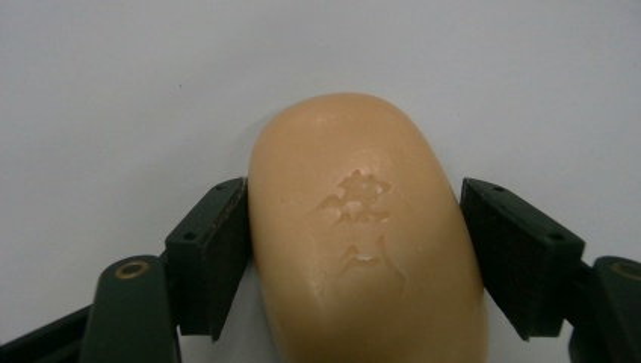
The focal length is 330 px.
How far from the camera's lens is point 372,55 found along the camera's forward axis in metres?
0.129

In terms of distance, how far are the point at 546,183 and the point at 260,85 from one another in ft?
0.353

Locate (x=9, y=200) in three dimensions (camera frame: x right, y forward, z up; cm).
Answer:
(-10.3, 10.8, -0.6)

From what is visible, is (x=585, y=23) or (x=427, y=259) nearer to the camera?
(x=427, y=259)

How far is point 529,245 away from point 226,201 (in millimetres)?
67

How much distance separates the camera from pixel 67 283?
100mm

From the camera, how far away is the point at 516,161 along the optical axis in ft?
0.378

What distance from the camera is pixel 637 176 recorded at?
11.4 centimetres

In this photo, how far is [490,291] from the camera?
3.16 inches

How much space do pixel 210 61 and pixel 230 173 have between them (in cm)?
4.8

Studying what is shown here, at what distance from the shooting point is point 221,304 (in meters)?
0.073

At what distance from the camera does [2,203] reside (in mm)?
108

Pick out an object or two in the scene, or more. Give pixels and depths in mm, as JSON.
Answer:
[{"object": "peach soap bar", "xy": [363, 233], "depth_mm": 74}]

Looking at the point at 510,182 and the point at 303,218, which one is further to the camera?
the point at 510,182

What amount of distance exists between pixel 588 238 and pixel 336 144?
92mm

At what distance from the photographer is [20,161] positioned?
0.113m

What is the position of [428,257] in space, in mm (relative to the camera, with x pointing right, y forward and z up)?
(24, 74, -17)

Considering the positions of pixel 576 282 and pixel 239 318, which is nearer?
pixel 576 282
